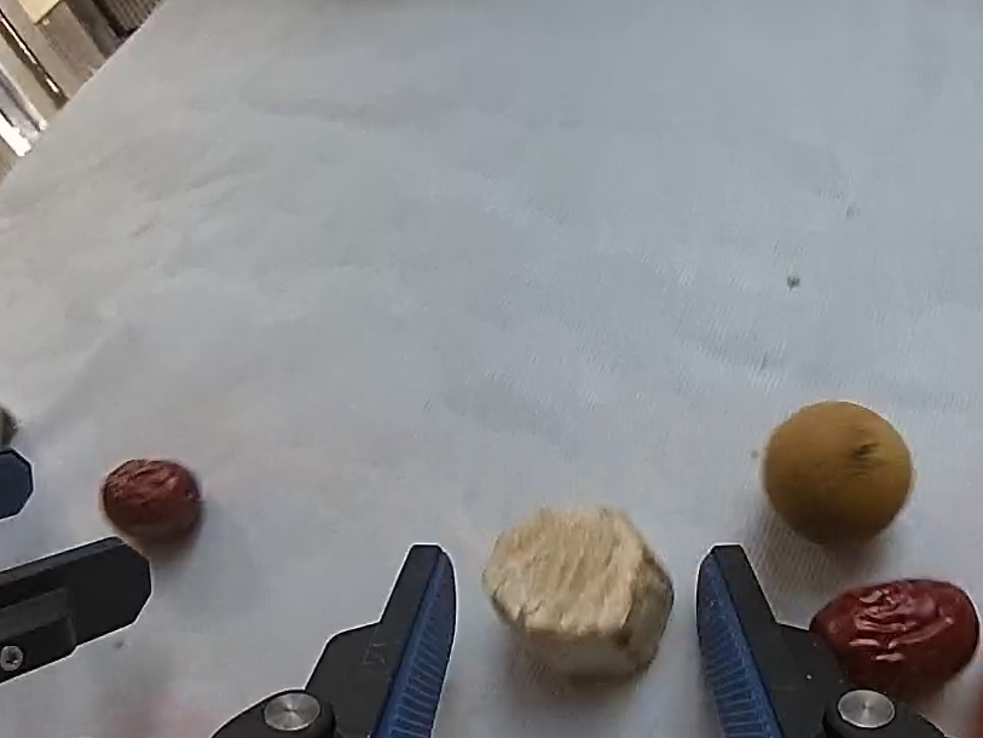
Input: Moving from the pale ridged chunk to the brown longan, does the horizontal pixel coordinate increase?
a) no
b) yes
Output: b
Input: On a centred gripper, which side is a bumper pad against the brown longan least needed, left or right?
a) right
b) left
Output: b
